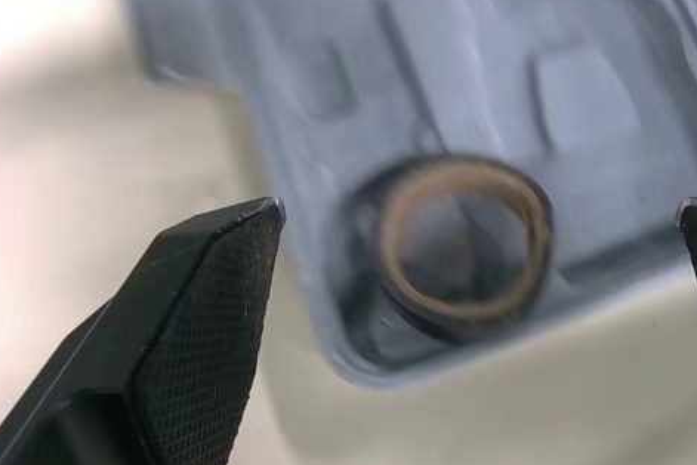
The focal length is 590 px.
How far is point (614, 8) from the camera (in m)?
0.166
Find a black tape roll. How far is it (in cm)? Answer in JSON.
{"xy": [432, 179], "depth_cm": 13.6}
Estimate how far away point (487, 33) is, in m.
0.162
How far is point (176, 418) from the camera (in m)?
0.063
